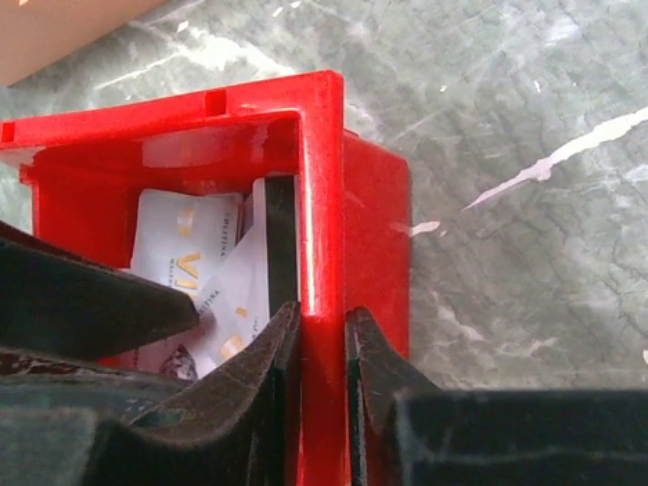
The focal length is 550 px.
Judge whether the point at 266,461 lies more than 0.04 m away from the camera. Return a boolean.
true
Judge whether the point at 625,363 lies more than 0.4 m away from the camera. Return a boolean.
false
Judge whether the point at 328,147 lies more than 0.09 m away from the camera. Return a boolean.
true
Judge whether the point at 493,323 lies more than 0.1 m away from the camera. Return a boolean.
true
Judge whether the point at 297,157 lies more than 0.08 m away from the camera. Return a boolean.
true
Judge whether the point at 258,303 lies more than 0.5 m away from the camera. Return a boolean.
false
